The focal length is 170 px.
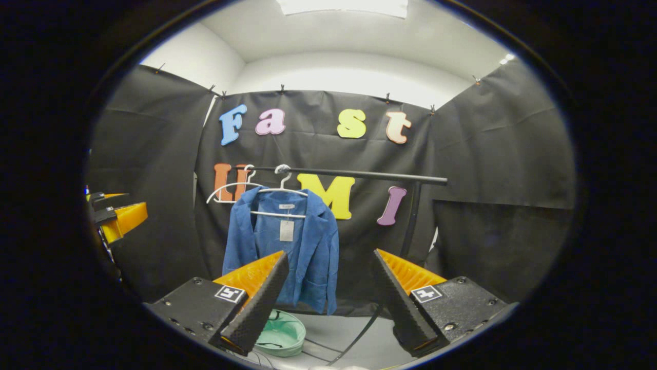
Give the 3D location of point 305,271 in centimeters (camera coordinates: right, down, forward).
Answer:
(-8.5, 32.4, 50.3)

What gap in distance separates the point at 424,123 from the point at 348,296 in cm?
169.4

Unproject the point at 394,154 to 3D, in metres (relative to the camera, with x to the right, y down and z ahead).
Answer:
(0.444, -0.264, 1.053)

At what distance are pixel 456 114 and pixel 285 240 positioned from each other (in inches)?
52.66

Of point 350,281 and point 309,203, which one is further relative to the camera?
point 350,281

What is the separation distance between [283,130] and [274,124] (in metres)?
0.09

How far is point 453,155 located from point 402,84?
951 millimetres

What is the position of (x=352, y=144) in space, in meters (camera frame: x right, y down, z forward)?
(0.149, -0.338, 1.057)

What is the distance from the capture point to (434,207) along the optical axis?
0.93m

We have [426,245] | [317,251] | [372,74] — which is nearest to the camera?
[317,251]

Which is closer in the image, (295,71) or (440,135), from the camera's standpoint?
(440,135)

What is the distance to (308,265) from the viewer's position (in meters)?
0.52

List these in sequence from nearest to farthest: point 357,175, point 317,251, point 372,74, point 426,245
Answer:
point 357,175
point 317,251
point 426,245
point 372,74

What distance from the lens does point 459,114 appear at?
0.75 metres

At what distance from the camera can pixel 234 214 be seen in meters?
0.54

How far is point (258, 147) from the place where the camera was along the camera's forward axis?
100.8cm

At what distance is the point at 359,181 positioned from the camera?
101.6 centimetres

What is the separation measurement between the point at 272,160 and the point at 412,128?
41.56 inches

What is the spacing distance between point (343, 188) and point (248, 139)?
0.76 meters

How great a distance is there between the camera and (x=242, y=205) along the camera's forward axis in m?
0.53

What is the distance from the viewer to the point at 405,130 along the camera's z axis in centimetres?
106.6

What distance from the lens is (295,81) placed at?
3.882 ft

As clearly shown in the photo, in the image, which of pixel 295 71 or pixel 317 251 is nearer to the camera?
pixel 317 251
